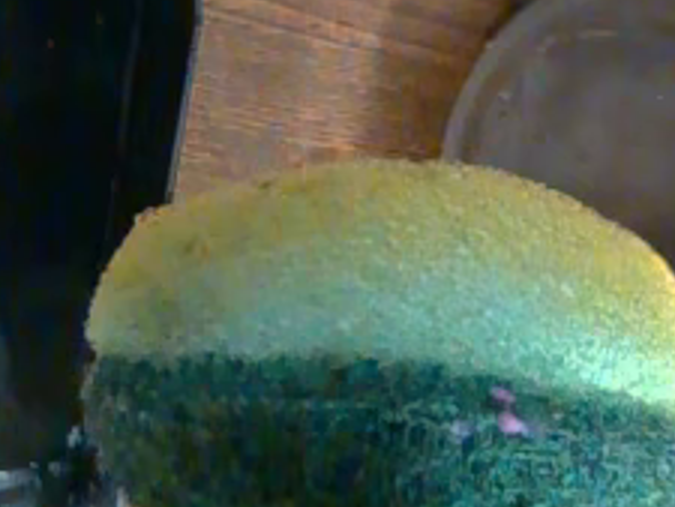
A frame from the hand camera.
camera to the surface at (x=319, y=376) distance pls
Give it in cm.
Estimated at 7.6 centimeters.
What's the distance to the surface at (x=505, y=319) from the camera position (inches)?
3.0 inches from the camera.
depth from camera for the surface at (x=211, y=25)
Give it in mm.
It's roughly 212 millimeters from the lens.
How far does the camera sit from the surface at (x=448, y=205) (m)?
The depth is 0.083 meters.
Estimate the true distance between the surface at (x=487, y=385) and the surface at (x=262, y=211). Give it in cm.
roughly 2.4 centimeters
